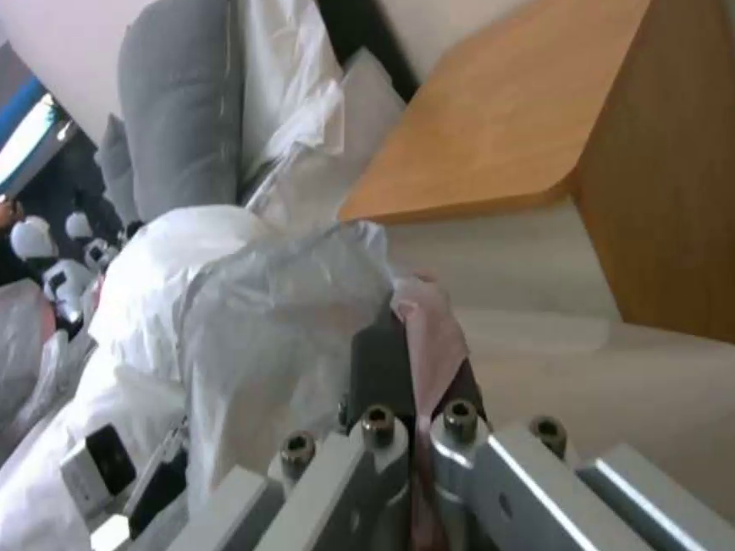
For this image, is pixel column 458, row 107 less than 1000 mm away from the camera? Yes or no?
yes
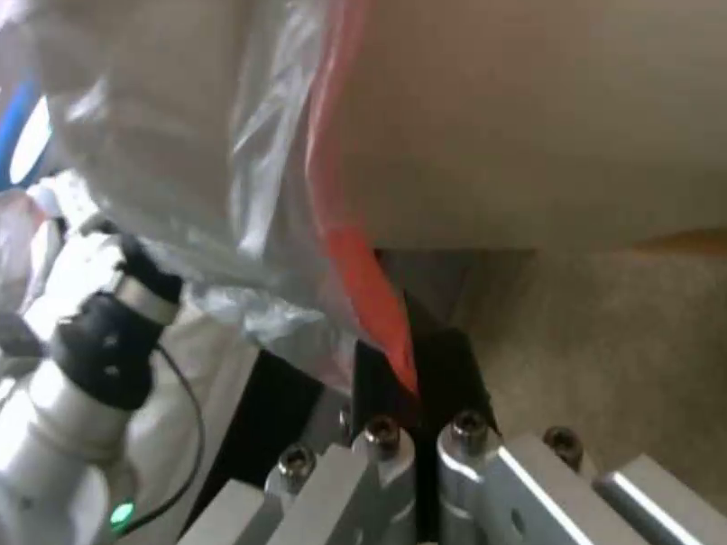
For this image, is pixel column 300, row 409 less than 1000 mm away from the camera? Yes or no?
yes
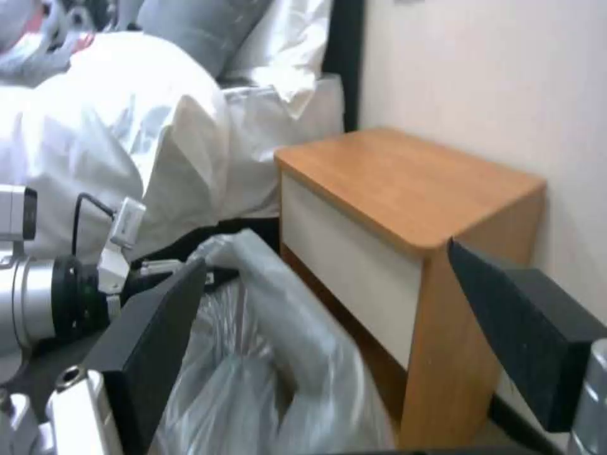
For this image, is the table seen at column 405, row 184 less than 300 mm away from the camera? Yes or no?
no
